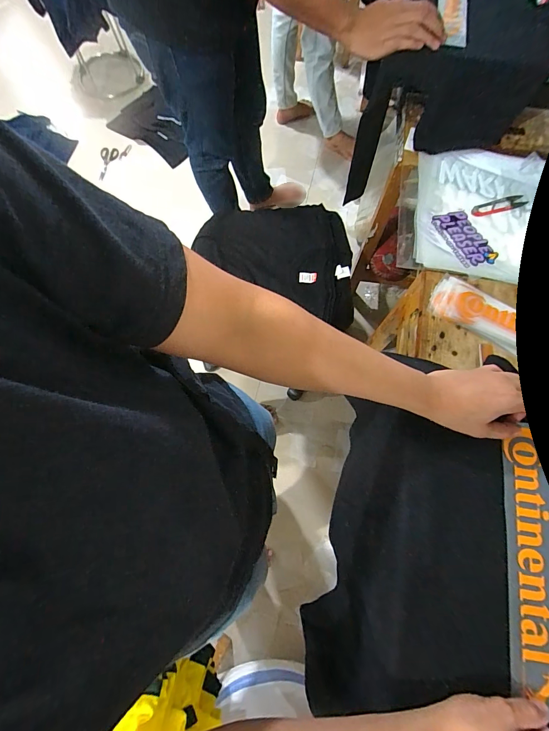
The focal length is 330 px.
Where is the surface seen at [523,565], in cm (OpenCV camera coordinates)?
(26.7, 21.5, 35.4)

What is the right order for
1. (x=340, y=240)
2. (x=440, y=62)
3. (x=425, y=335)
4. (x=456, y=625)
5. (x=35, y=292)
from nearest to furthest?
(x=35, y=292) → (x=456, y=625) → (x=425, y=335) → (x=440, y=62) → (x=340, y=240)

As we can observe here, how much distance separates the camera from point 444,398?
13.81 inches

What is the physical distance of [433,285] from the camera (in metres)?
0.606

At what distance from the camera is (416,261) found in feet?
1.999

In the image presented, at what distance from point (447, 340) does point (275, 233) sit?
69.4 cm

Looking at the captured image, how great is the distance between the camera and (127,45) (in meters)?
1.786

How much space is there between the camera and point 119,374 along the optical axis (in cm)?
20.9

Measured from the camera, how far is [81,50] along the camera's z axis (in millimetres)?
1697

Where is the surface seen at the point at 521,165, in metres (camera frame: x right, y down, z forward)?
(0.499, -0.405, 0.665)

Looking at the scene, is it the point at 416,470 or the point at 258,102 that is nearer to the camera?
the point at 416,470

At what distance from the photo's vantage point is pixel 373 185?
4.941ft

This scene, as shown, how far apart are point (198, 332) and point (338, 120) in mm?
1823

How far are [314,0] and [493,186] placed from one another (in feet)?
1.584

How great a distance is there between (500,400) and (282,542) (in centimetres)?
105.6

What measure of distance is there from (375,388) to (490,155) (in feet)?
2.179

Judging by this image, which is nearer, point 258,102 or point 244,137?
point 258,102

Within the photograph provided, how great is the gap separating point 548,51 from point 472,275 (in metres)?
0.429

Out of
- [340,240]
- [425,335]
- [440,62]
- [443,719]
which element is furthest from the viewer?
[340,240]

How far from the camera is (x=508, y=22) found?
0.626m

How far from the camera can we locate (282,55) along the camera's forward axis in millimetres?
1469

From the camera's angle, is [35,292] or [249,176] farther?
[249,176]

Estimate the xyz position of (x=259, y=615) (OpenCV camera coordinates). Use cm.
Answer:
(-5.2, 84.2, 111.0)
